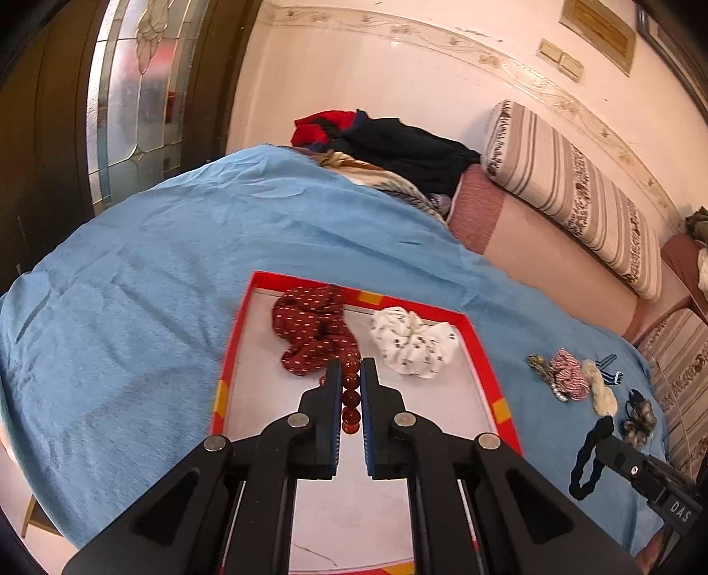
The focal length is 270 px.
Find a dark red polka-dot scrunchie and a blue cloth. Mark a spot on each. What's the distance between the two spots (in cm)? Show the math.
Dark red polka-dot scrunchie: pixel (308, 316), depth ≈ 22.9 cm
Blue cloth: pixel (146, 268), depth ≈ 24.7 cm
Difference in the image plane ≈ 20.6 cm
Depth difference = 24.7 - 22.9 = 1.8 cm
Distance = √(difference in the image plane² + depth difference²) = √(20.6² + 1.8²) = 20.7 cm
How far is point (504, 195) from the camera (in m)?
0.559
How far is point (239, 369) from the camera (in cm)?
20.6
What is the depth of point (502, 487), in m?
0.047
